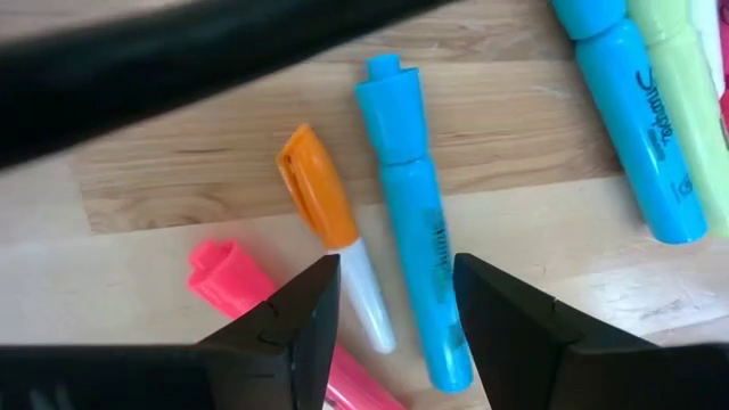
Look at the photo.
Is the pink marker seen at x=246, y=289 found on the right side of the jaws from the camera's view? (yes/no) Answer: No
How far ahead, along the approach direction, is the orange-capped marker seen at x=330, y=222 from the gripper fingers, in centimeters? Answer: 0.5 cm ahead.
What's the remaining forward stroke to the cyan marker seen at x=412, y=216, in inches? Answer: Close to 0.4 in.
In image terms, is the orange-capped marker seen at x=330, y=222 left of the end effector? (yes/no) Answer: Yes
